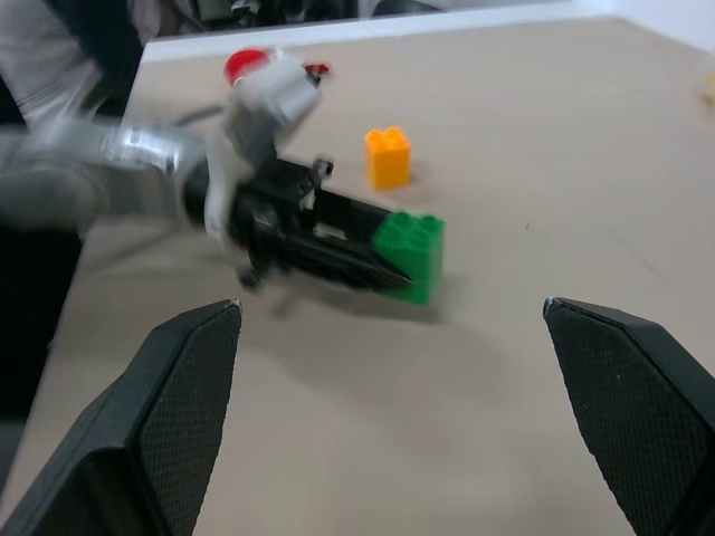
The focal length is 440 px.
Who's closer to the camera, the spot at 91,230 or the spot at 327,241?
spot at 327,241
Could you tell me how far apart the spot at 73,188 and the spot at 670,275 really are, in centimeters? Round it. Leave out the unit.
37
Determine the distance from the spot at 125,168 to the spot at 91,230. In centimeters, please. Round it. Leave out the unit.
11
